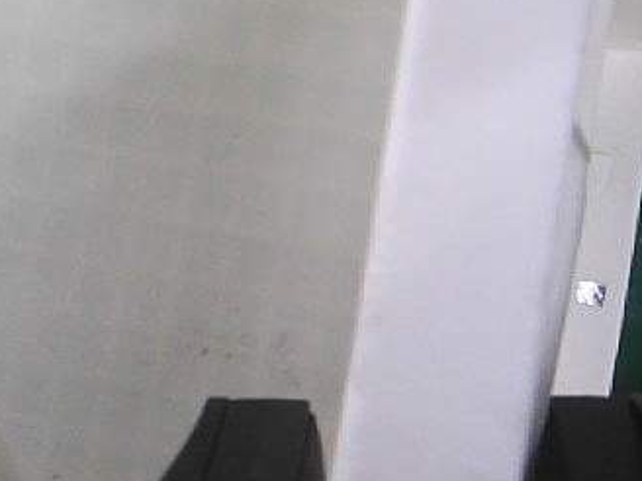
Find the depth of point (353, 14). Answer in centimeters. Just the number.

32.5

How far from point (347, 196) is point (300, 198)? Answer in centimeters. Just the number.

1.6

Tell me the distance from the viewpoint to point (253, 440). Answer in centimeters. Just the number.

10.2

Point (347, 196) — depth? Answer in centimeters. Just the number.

32.5

